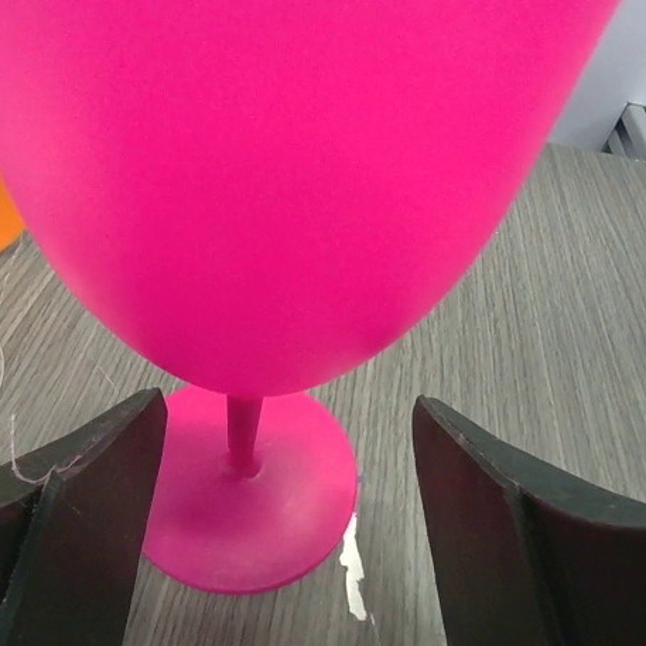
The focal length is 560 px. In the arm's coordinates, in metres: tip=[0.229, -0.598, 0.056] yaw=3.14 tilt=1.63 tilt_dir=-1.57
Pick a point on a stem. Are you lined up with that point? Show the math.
Stem: at (243, 410)
Where the gripper would land if lowered vertically: (278, 470)
Offset right in the image: about -0.011 m
Offset up in the image: about -0.006 m, after correcting for the viewing angle (in raw pixels, the point is above the landing spot)
Image right, in the arm's axes = (cos(yaw), sin(yaw)) = (cos(3.14), sin(3.14)) = (-1.000, 0.002)
Image up, in the arm's axes = (-sin(yaw), cos(yaw)) = (-0.002, -1.000)
Move = offset right * image right + offset up * image up = -0.011 * (-1.000, 0.002) + (-0.006) * (-0.002, -1.000) = (0.011, 0.006) m
Goal = tip + move = (0.229, -0.598) + (0.011, 0.006) = (0.240, -0.592) m
Distance to move = sqrt(0.011^2 + 0.006^2) = 0.013 m
Lined up (within 0.02 m)? 0.013 < 0.02, so yes
